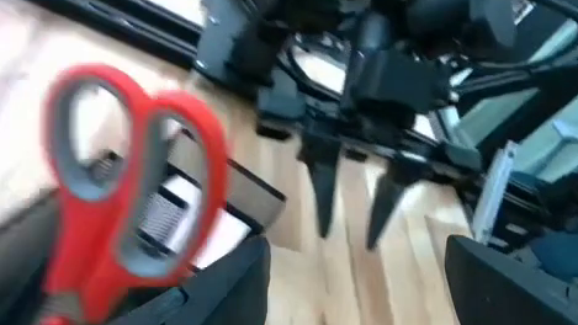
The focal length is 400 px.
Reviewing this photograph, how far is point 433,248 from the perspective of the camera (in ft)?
1.496

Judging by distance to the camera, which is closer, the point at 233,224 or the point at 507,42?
the point at 507,42

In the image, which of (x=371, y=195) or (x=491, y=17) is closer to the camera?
(x=491, y=17)

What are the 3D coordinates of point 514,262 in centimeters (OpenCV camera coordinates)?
(4.9, 2.2, 8.1)

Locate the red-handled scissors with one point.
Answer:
[130,196]

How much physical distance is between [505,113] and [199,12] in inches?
16.91

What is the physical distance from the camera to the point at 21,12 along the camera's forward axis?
39.2 cm

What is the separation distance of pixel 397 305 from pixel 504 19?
0.263 m

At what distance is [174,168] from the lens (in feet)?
1.155

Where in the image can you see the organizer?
[8, 267]

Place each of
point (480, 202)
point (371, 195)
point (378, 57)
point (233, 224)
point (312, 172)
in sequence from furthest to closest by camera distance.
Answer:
point (480, 202)
point (371, 195)
point (233, 224)
point (312, 172)
point (378, 57)

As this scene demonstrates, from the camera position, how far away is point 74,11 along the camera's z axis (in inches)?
16.43

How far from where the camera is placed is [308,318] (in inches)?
12.36

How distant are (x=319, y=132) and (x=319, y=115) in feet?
0.050

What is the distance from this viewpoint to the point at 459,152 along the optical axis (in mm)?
325

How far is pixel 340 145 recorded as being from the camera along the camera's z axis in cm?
30.0

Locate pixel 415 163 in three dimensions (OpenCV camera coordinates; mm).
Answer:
(100, 0, 308)

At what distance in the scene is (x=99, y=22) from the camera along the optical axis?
0.424 m

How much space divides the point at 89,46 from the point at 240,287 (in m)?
0.396
